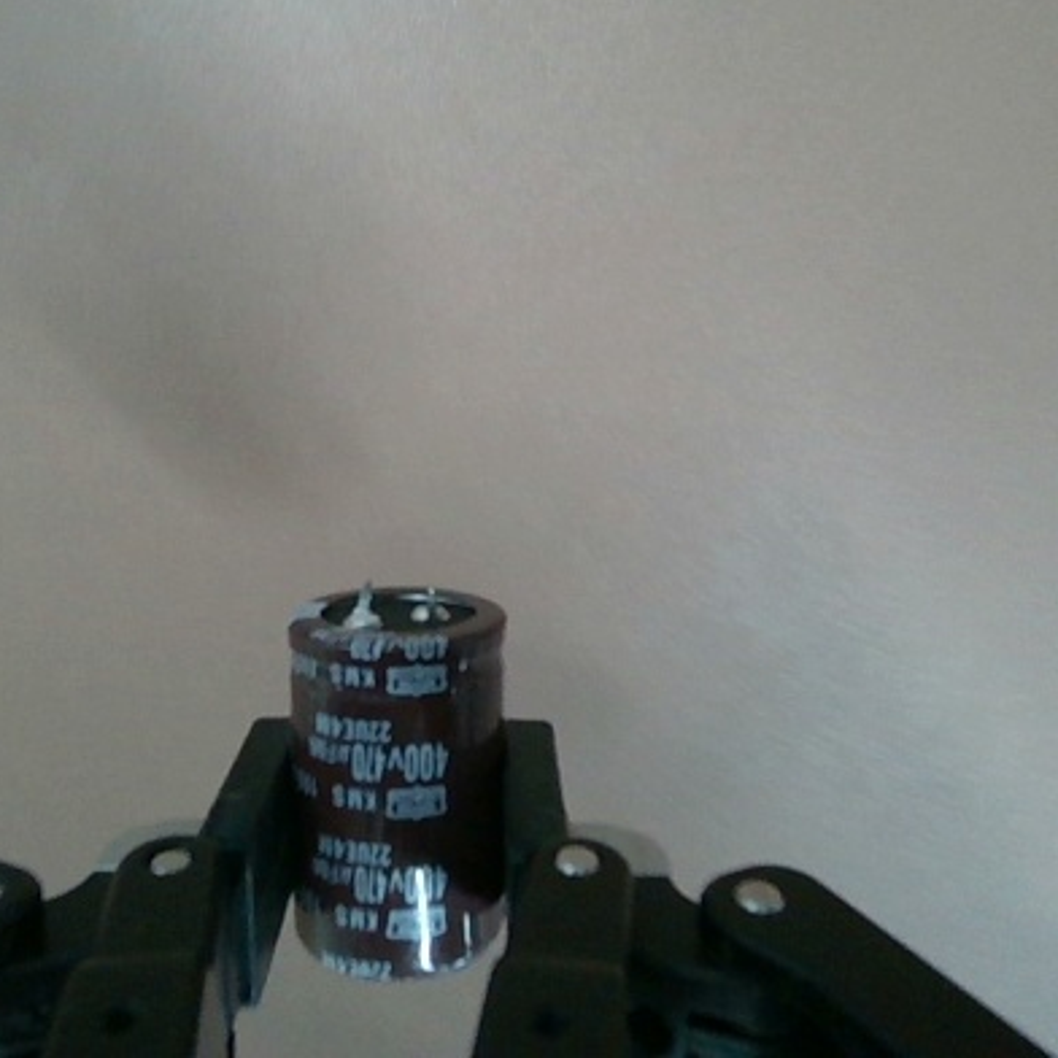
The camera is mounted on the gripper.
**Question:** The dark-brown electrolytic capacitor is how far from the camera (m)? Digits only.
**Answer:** 0.132

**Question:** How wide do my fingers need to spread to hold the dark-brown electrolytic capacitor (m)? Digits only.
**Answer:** 0.027

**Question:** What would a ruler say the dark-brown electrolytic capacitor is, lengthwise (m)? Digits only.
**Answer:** 0.050

